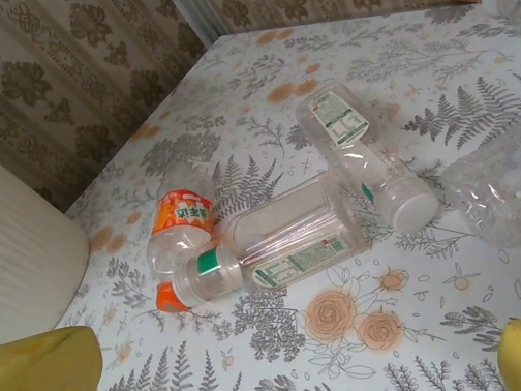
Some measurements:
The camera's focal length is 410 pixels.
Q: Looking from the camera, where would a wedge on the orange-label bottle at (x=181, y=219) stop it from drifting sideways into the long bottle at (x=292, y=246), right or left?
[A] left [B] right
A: [B]
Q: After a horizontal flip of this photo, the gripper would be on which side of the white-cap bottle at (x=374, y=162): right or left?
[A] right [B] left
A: [A]
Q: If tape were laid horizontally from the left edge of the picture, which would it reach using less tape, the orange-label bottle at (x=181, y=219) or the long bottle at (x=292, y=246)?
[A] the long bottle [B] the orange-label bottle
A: [B]
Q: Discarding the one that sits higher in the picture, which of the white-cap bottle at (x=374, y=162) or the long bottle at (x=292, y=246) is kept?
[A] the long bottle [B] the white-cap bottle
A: [A]
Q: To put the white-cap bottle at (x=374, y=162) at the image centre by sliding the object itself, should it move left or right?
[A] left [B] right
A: [A]
